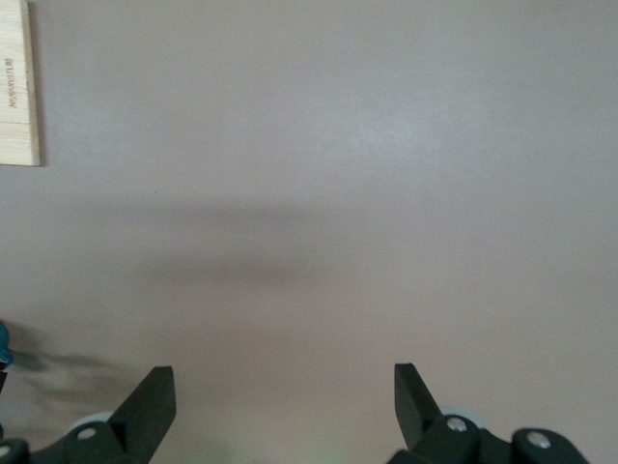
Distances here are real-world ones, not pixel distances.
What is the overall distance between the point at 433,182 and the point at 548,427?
479mm

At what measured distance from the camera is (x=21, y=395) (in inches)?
26.34

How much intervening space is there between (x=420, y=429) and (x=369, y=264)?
49.0cm

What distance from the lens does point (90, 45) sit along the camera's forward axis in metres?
0.555

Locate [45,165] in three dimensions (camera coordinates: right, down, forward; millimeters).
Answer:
(-424, -108, 590)

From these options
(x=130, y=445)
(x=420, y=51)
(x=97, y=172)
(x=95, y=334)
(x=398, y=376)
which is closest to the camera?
(x=130, y=445)

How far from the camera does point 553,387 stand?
63.0cm

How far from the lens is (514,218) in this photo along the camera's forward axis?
58.1cm

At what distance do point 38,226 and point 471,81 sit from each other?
28.38 inches

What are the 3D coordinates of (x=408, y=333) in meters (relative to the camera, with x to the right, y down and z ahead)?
(0.163, 0.167, 0.622)

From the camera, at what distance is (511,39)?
53.3 centimetres

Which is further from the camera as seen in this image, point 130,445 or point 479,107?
point 479,107

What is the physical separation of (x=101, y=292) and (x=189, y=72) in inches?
15.31

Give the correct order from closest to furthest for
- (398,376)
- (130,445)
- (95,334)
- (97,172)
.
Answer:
(130,445), (398,376), (97,172), (95,334)

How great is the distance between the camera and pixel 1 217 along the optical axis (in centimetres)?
60.9

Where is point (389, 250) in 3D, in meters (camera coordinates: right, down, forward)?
(0.125, 0.028, 0.598)

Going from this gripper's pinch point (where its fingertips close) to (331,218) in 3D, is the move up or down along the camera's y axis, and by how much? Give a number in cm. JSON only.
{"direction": "up", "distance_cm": 8.3}

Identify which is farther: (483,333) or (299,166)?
(483,333)

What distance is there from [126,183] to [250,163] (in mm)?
203

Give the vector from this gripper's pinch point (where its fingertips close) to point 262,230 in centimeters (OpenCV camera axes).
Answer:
(-6.8, -6.5, 43.5)

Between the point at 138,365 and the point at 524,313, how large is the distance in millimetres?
662

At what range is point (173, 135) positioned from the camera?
57.6 centimetres

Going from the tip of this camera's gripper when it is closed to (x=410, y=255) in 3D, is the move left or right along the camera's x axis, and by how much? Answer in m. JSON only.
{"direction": "right", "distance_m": 0.170}

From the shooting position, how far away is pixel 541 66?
53.9cm

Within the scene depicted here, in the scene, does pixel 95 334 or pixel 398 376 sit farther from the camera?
pixel 95 334

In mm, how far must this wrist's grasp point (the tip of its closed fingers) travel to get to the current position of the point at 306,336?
480

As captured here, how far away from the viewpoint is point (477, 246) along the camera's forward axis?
0.591 m
